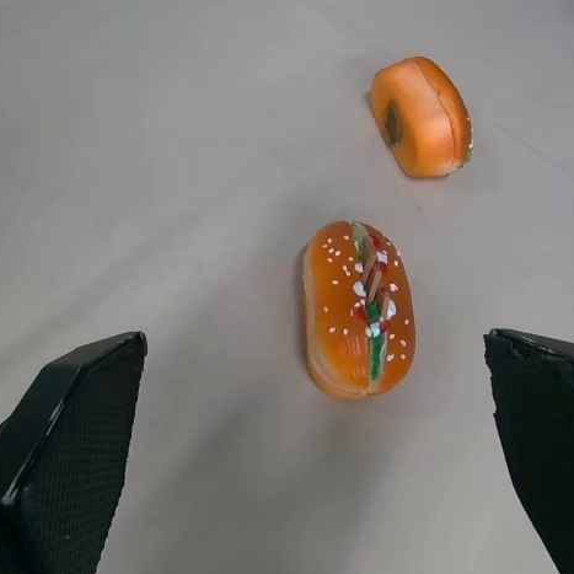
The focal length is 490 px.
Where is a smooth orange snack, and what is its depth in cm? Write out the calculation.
Pixel: (419, 111)
Edge pixels: (398, 63), (447, 173)
Span in the image = sqrt((447 - 398)^2 + (173 - 63)^2) = 120 px
Real span ≈ 6.9 cm
Depth = focal length * real span / span in the image = 490 * 6.9 / 120 = 28.2 cm
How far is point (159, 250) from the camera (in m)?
0.23
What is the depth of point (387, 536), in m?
0.18
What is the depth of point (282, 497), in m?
0.18
